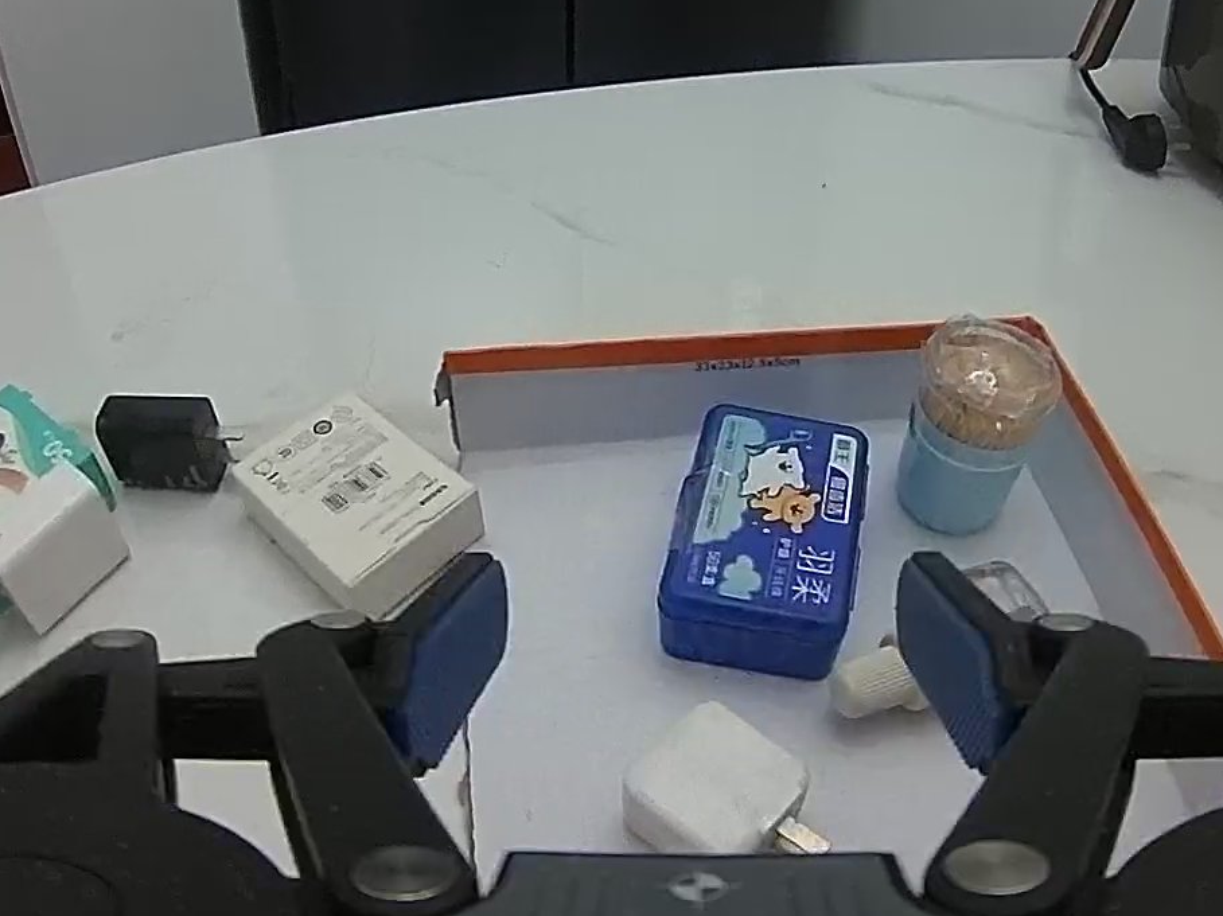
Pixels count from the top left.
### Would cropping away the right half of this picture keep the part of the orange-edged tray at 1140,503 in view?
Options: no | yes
no

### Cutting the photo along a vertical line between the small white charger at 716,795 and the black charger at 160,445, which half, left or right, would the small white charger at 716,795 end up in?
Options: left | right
right

